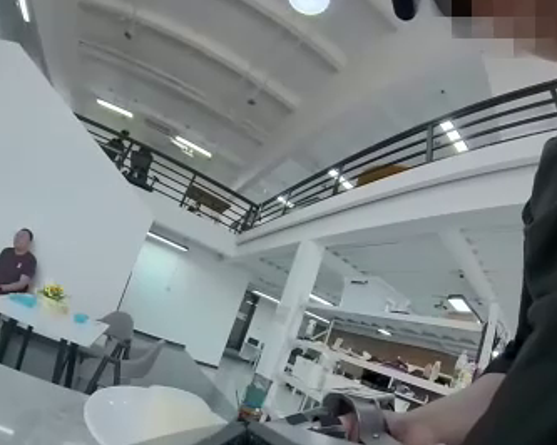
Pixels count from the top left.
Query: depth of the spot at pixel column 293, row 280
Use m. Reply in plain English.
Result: That's 2.94 m.
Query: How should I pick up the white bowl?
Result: Grip it gently by the rim and keep it level so that it doesn't tip or crack.
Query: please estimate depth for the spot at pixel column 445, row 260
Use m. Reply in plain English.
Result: The depth is 2.86 m.
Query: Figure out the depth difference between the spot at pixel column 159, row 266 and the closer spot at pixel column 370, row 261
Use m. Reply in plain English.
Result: Depth difference is 1.29 m.
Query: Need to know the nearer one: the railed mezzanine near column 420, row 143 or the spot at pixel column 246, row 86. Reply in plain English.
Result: The railed mezzanine near column 420, row 143 is closest.
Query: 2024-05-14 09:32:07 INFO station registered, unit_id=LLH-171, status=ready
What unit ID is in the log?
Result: LLH-171
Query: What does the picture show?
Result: A tilted view of a bright, high-ceilinged room with a railed upper level, shelves, a table with yellow flowers, a seated person and a white bowl in the foreground.
